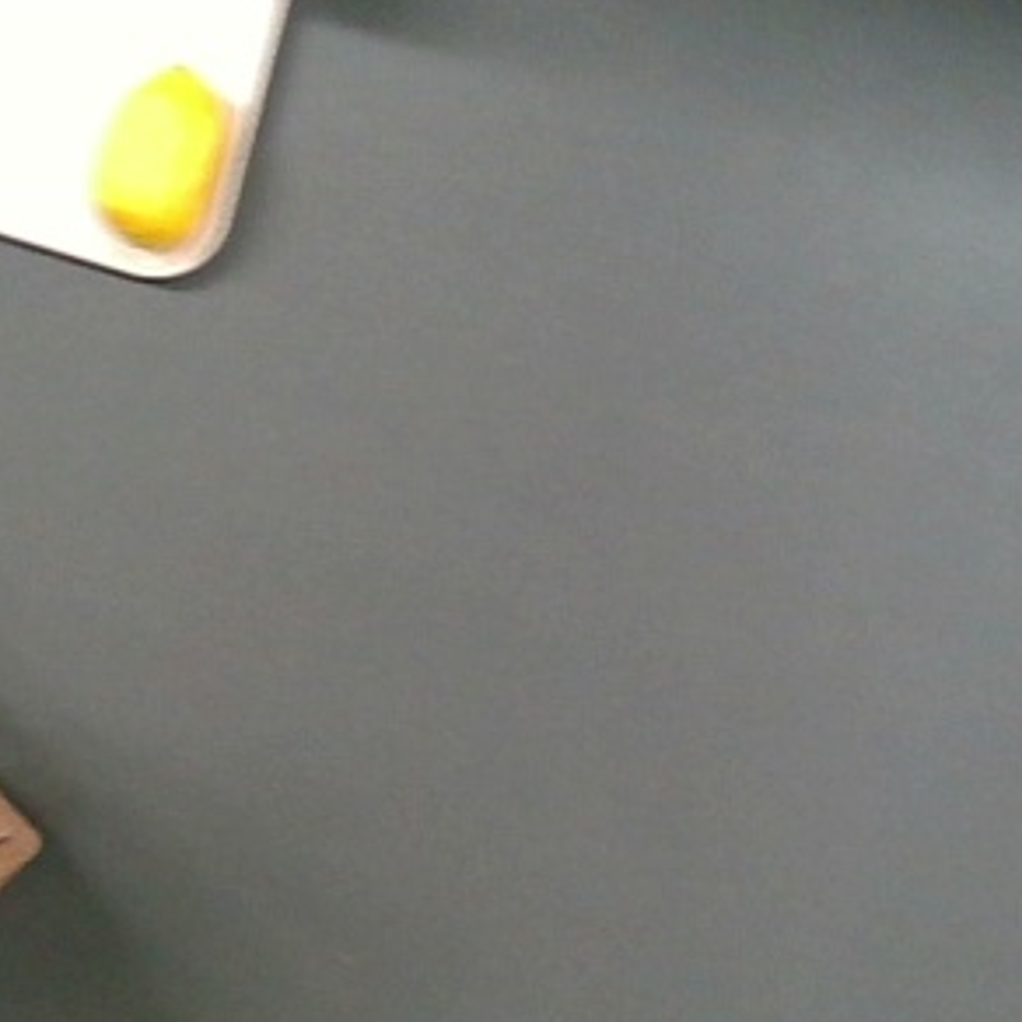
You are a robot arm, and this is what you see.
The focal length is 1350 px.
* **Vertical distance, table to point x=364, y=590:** 0.0 centimeters
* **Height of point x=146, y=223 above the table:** 3.7 centimeters
